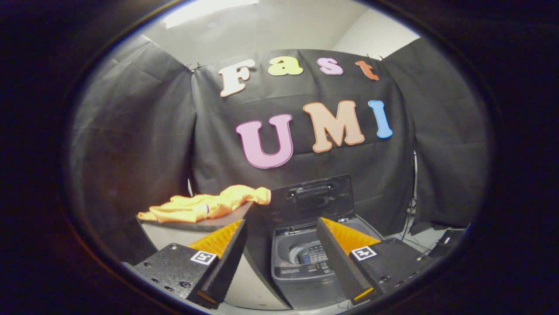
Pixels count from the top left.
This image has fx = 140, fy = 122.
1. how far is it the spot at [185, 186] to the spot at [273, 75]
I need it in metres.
around 0.907 meters
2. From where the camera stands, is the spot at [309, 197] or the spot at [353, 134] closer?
the spot at [309, 197]
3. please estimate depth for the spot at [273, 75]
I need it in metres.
around 0.728 meters
